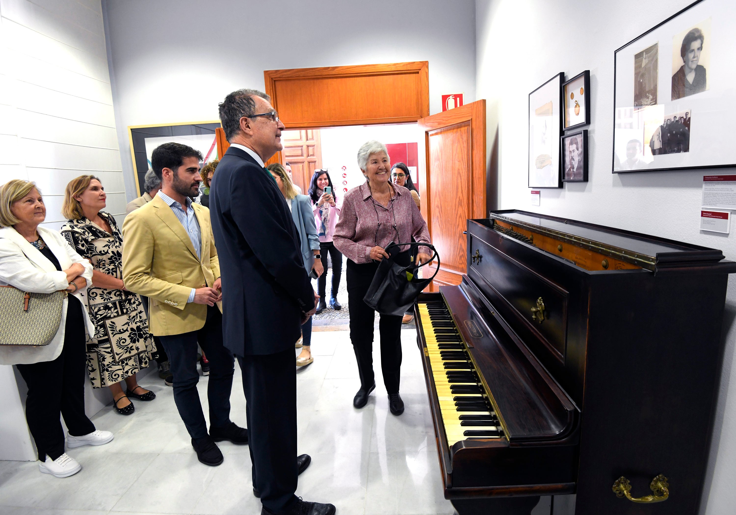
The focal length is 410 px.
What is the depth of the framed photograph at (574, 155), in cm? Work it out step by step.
Edge pixels: (576, 131), (576, 182)
Actual size ≈ 23.5 cm
Apparent size = 182 − 131 = 51 px
Depth = focal length × actual size / apparent size = 410 × 23.5 / 51 = 188.9 cm
